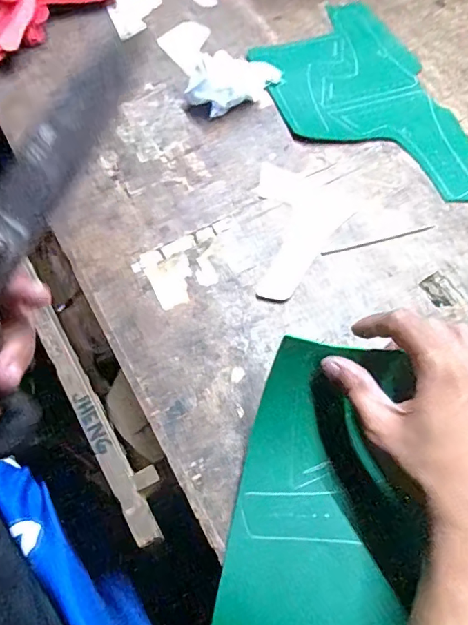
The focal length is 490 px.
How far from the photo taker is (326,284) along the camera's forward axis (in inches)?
16.39

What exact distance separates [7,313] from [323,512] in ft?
0.76

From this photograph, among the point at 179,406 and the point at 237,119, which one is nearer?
the point at 179,406

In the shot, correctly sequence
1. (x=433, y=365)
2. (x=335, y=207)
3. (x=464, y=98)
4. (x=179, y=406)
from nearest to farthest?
1. (x=433, y=365)
2. (x=179, y=406)
3. (x=335, y=207)
4. (x=464, y=98)

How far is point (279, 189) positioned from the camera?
47.0cm

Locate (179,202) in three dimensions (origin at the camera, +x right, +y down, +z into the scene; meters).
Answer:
(-0.050, -0.101, 0.471)

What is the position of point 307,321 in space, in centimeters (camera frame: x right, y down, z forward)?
(6.0, 0.8, 39.9)

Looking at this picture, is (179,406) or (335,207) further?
(335,207)

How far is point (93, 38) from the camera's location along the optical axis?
598 mm

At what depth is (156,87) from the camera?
54.4 cm

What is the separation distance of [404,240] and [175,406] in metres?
0.24

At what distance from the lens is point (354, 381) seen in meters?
0.31

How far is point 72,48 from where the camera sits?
0.59m

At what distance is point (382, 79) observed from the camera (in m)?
0.53

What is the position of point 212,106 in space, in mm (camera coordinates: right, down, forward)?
(-20, -202, 507)

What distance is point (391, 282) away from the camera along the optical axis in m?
0.41

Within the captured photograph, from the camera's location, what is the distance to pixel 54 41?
581 millimetres

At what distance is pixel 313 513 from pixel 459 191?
1.036ft

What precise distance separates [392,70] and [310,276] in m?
0.27

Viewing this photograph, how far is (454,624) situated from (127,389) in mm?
308

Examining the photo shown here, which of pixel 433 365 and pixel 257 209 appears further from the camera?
pixel 257 209

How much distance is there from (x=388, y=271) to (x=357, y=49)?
0.28 metres

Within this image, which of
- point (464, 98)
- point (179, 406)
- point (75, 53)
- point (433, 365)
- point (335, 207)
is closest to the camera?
point (433, 365)
